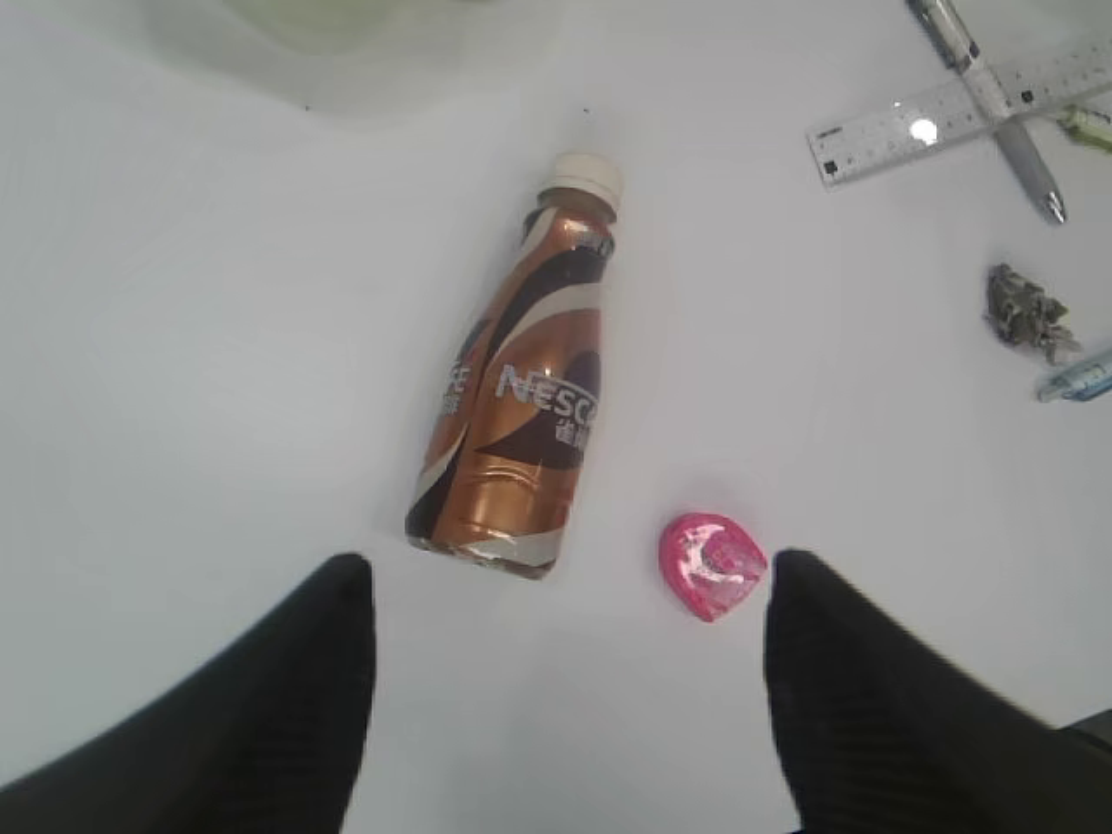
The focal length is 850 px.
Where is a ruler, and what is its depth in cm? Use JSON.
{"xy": [921, 125], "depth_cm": 39.5}
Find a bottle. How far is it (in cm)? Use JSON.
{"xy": [518, 407], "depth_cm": 29.8}
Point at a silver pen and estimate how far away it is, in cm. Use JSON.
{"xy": [956, 44], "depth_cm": 39.9}
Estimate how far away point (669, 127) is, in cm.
38.3
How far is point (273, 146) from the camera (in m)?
0.354
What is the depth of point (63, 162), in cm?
34.0
